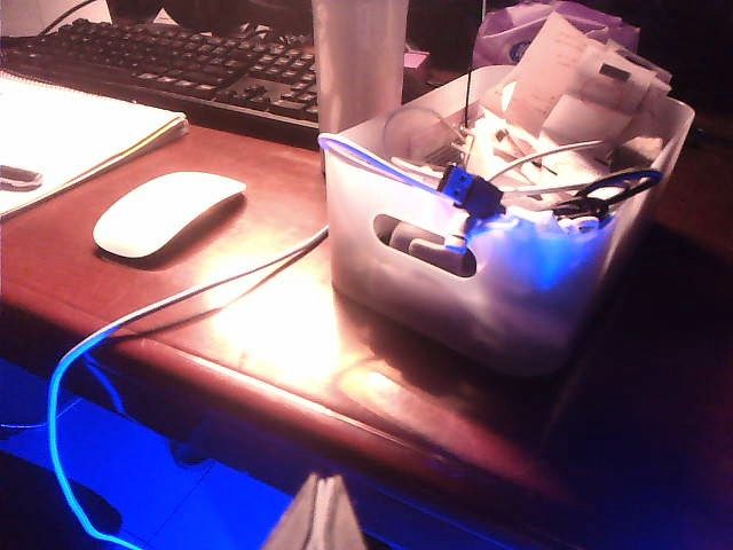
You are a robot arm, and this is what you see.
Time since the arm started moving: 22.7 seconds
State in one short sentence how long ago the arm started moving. The arm started moving 22.7 seconds ago.
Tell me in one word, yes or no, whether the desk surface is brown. Yes
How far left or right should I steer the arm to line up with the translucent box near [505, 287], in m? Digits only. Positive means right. 0.066
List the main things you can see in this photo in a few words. Mouse, keyboard, notebook, bin of cables, cup
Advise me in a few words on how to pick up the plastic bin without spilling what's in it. Keep it level, supporting both ends
